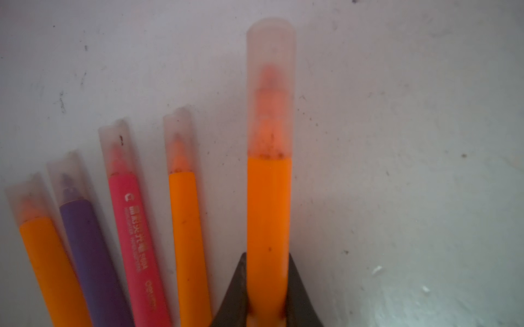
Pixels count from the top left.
Operator: If this photo were rotated a full 360 degrees, would the pink pen at column 144, row 283 end up to the right or left of the pen cap at column 64, row 169? Answer in JSON.
Robot: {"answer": "right"}
Operator: Which way must the camera pan, left or right, for the pink pen at column 144, row 283 to leave the frame without ever passing the middle? Answer in JSON.
Robot: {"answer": "right"}
Operator: To put the pen cap at column 64, row 169 dead centre, is aiming the camera a bit more to the left the correct fix? Answer in JSON.
Robot: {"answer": "yes"}
